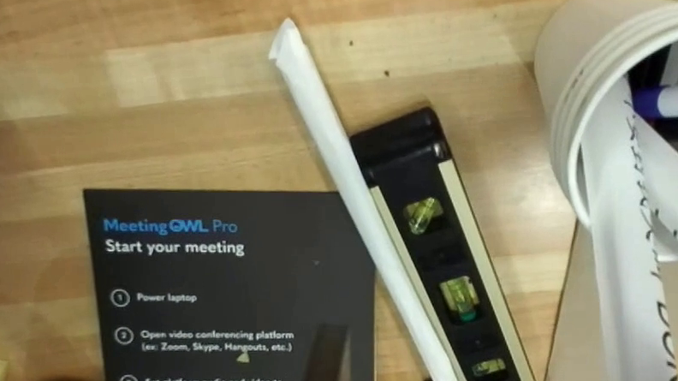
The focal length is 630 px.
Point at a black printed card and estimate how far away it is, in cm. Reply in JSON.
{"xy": [262, 282], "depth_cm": 33.0}
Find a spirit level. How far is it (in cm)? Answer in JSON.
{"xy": [450, 278], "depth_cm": 32.6}
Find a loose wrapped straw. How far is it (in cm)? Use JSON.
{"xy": [379, 235], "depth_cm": 30.7}
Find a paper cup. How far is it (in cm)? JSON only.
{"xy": [583, 55], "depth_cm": 20.2}
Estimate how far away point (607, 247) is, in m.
0.18
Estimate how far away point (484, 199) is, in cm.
32.1
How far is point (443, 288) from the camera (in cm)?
32.9
